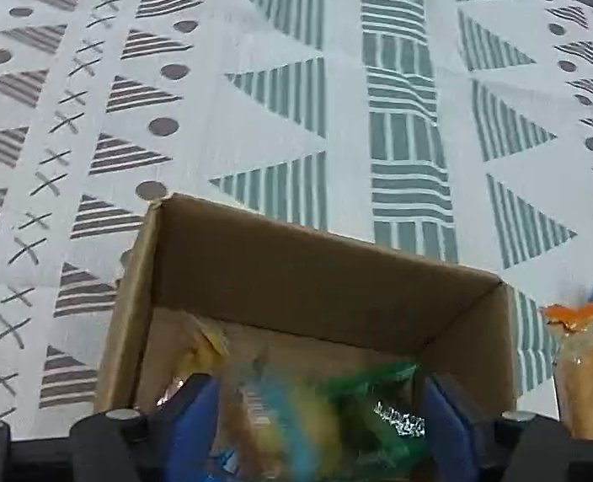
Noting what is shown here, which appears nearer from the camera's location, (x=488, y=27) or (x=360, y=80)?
(x=360, y=80)

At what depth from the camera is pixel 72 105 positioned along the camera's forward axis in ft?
1.215

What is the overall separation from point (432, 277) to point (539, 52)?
0.335 metres

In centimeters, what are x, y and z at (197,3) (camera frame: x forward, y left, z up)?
(43.1, 7.3, 17.2)

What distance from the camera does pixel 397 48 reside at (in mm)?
459

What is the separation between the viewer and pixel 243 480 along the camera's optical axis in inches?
10.18

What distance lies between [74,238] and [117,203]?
33 mm

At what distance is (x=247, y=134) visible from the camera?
0.391 meters

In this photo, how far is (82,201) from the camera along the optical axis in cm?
33.9

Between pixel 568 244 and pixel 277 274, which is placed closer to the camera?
pixel 277 274

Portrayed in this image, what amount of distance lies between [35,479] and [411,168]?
34.8 cm

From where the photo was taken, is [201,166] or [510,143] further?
[510,143]

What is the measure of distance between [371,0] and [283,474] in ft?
1.234

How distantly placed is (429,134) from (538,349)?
0.163 metres

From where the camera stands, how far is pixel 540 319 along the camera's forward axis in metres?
0.372

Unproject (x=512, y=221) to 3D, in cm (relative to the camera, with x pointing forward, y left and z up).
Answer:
(40.6, -14.5, 1.3)

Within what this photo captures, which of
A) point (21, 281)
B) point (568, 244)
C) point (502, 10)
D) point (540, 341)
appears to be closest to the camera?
point (21, 281)

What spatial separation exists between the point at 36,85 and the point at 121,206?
0.109 m

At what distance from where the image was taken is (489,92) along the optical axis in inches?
17.96

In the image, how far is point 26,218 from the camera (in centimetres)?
32.4

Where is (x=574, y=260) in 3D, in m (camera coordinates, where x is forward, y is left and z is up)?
(0.401, -0.190, -0.014)

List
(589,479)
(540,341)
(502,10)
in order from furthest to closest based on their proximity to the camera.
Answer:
1. (502,10)
2. (540,341)
3. (589,479)

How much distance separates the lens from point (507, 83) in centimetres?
46.5
